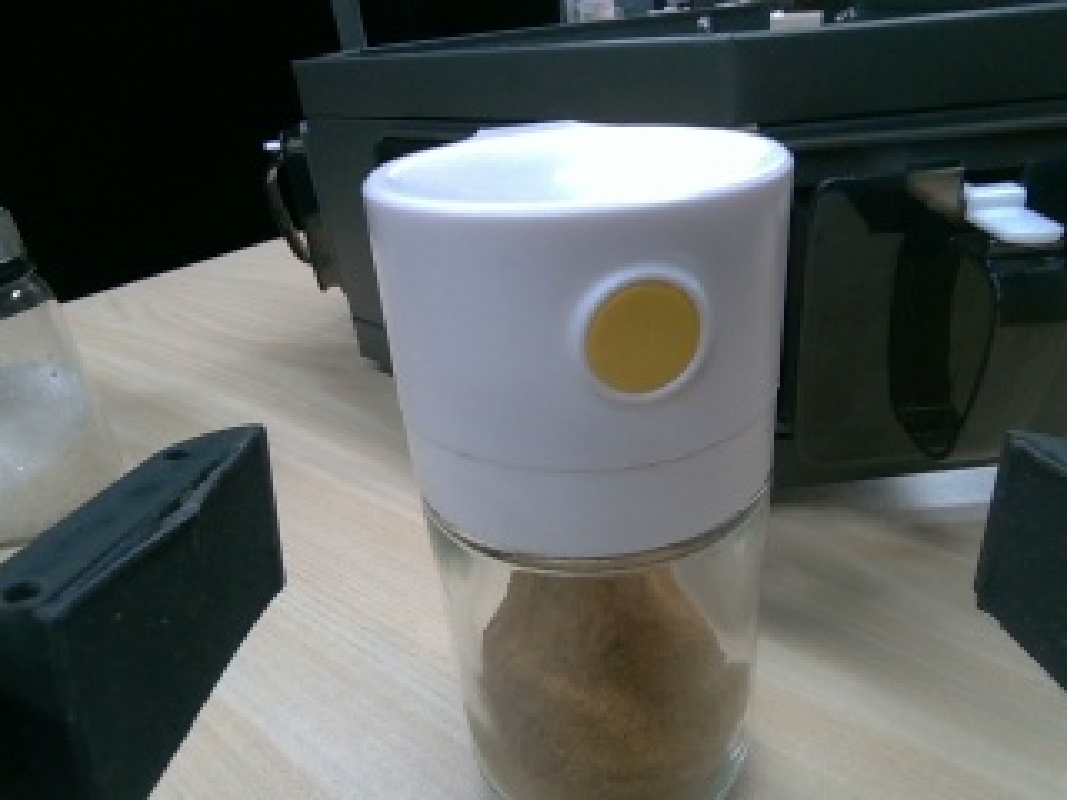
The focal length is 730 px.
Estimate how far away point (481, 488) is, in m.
0.10
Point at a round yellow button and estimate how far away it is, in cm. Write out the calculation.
Pixel: (641, 331)
Opposite edges: (588, 336), (698, 336)
Span in the image = 698 − 588 = 110 px
Physical span ≈ 1.3 cm
Depth = focal length × physical span ÷ span in the image = 730 × 1.3 ÷ 110 = 8.6 cm
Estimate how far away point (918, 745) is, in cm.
15.5
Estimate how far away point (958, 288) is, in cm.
16.3
